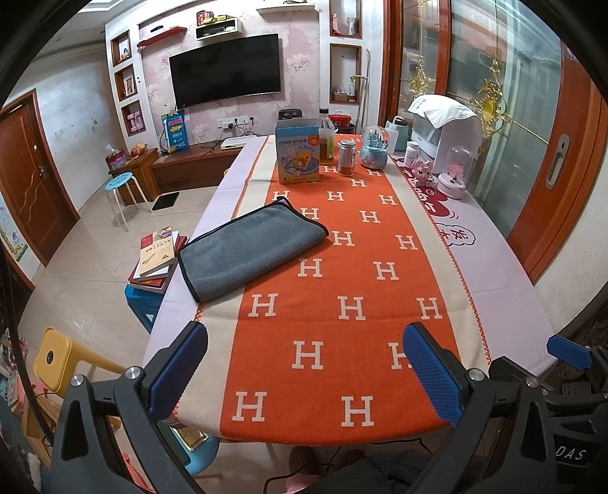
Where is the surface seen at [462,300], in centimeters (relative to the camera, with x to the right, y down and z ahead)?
(31.8, 8.6, 38.0)

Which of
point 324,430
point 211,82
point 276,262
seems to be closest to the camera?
point 324,430

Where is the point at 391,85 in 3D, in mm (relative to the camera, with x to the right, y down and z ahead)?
(660, -1265, 1289)

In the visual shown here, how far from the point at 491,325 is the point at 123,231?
2.595 meters

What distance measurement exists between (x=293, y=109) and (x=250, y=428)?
235.1 centimetres

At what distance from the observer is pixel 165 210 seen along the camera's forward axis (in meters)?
1.969

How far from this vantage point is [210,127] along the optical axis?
208.4 centimetres

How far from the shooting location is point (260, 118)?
2.051m

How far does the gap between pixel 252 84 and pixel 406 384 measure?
241.4 cm

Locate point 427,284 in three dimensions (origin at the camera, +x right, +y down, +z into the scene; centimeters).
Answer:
(24.7, 5.3, 41.5)

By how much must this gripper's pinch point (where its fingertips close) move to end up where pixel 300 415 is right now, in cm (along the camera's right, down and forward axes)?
(-0.2, 18.0, 13.6)

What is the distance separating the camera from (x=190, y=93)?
5.667 feet

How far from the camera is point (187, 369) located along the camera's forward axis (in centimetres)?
8.3

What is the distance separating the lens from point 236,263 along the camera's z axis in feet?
1.458

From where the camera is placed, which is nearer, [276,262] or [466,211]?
[276,262]

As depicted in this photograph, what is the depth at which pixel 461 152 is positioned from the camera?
0.557m

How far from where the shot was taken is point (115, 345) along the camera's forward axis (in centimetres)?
104.6

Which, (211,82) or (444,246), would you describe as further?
(211,82)

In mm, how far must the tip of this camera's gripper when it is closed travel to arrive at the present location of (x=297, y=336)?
240

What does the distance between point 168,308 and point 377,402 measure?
39.5cm

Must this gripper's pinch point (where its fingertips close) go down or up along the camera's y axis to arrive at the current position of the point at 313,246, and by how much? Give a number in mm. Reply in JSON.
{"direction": "up", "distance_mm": 57}

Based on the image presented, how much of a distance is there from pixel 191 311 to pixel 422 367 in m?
0.395

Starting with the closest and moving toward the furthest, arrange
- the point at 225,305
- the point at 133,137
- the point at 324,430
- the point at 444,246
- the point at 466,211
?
the point at 324,430 < the point at 225,305 < the point at 444,246 < the point at 466,211 < the point at 133,137

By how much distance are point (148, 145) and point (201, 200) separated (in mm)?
1085

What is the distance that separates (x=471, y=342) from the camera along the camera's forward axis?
318mm

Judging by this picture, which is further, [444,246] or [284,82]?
[284,82]

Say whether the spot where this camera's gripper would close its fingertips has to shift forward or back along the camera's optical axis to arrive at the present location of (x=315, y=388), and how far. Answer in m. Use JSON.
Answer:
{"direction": "forward", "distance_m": 0.164}
